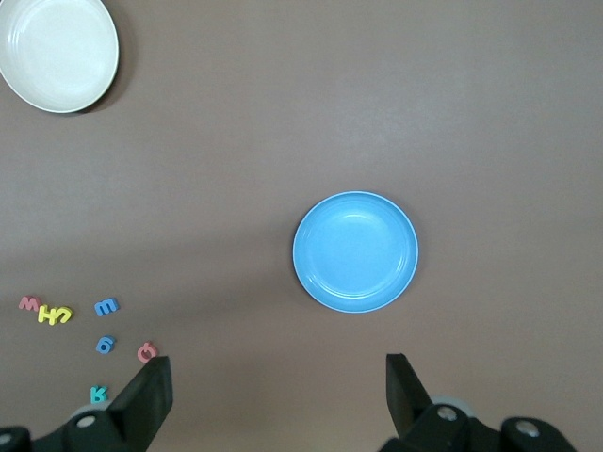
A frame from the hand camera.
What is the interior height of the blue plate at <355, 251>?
1.9 cm.
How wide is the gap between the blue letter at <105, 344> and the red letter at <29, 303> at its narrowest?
11.8 cm.
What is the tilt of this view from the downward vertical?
9 degrees.
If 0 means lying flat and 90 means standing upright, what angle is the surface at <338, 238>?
1 degree.
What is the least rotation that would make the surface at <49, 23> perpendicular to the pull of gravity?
1 degree.
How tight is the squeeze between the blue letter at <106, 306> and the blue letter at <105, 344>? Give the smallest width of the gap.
4.0 cm.
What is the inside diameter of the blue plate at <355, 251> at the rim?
18.6 cm.
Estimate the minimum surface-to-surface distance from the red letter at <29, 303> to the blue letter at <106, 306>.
10.0 cm.
